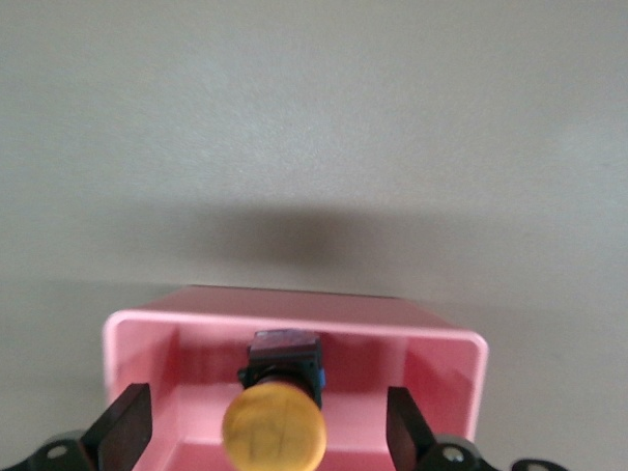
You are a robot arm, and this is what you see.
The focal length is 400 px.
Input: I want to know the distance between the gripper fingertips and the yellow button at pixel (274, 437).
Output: 0.028 m
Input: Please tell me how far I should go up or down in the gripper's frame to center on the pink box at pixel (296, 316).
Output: up: 0.032 m
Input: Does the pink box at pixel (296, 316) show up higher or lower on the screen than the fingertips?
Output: higher
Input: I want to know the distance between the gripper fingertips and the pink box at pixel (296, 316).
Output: 0.034 m
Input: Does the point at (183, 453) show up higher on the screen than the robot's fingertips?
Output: no
